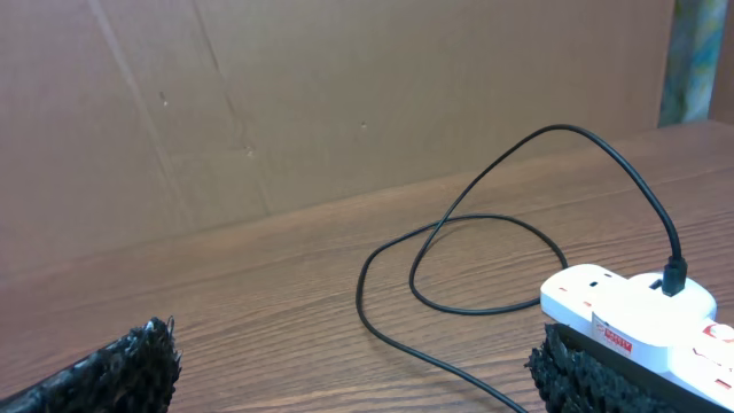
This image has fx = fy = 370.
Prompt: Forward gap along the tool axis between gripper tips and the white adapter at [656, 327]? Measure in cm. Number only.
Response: 10.4

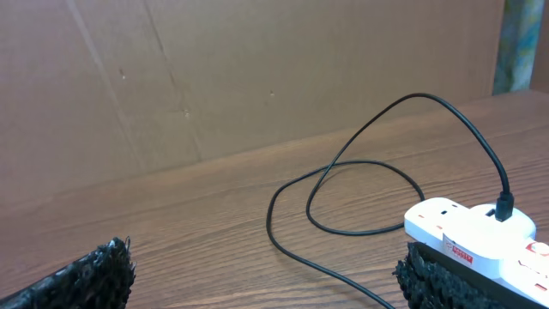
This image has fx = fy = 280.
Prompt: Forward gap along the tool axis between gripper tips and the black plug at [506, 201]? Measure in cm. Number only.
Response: 12.6

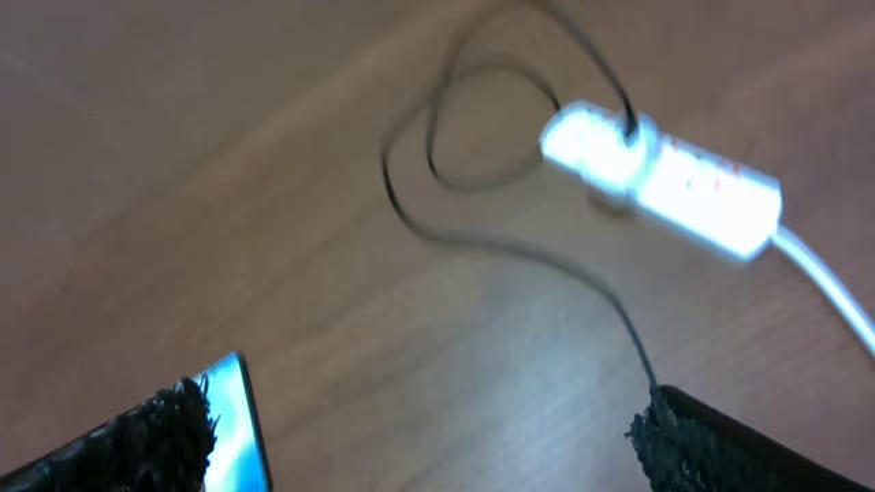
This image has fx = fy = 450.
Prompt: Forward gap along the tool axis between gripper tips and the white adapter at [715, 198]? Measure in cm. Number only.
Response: 27.8

